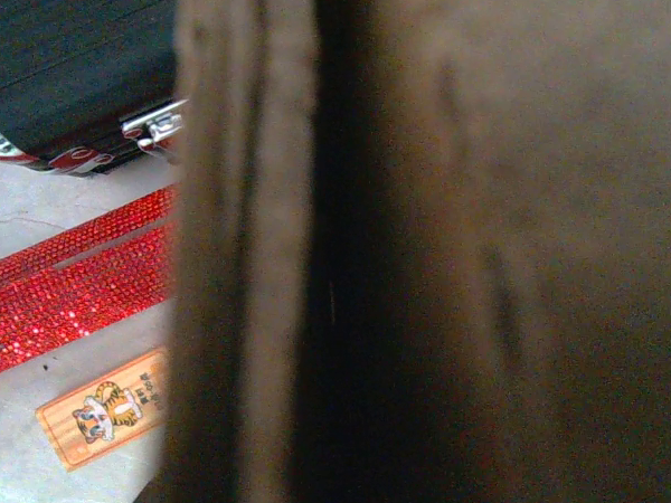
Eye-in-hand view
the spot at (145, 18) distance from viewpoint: 0.12 m
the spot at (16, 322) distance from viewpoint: 0.15 m
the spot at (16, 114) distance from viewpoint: 0.12 m
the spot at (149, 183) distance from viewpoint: 0.18 m
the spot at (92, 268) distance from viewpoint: 0.15 m
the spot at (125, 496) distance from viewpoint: 0.19 m
